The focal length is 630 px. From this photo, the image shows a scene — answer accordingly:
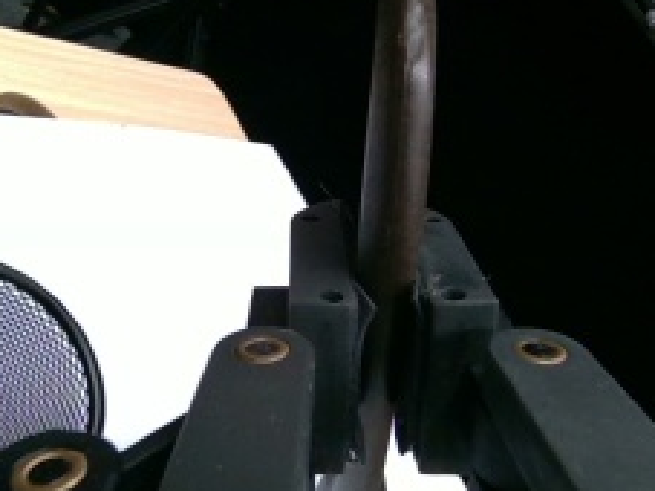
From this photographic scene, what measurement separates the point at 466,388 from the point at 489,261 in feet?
3.641

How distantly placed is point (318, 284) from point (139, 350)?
0.297m

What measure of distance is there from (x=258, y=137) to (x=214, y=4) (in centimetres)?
30.8

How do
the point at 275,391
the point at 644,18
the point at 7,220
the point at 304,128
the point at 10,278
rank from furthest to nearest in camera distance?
the point at 304,128 > the point at 644,18 > the point at 7,220 > the point at 10,278 > the point at 275,391

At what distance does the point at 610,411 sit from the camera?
64 millimetres

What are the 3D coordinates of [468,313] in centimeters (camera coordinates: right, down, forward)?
(1.8, 0.9, 8.2)

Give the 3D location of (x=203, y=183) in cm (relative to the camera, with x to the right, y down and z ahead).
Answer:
(-9.7, -4.8, 49.3)

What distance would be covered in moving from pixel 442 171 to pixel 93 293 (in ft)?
3.031

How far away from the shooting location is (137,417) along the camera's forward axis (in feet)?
1.094

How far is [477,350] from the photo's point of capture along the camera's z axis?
0.083 meters

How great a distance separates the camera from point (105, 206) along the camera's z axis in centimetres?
39.8

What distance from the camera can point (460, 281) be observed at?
0.291 feet

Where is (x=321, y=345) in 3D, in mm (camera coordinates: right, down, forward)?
(-1, 13, 83)

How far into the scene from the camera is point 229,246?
477 millimetres

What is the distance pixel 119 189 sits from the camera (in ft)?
1.369

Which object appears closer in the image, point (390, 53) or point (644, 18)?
point (390, 53)

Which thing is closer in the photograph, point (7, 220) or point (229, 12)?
point (7, 220)

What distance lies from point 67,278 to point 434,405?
0.307 m

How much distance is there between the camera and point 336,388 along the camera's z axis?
8.3cm

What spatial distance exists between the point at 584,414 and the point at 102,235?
361 mm

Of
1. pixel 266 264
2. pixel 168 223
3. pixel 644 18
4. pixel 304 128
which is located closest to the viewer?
pixel 168 223

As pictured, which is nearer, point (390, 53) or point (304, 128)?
point (390, 53)

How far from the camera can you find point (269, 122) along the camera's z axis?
4.535 feet
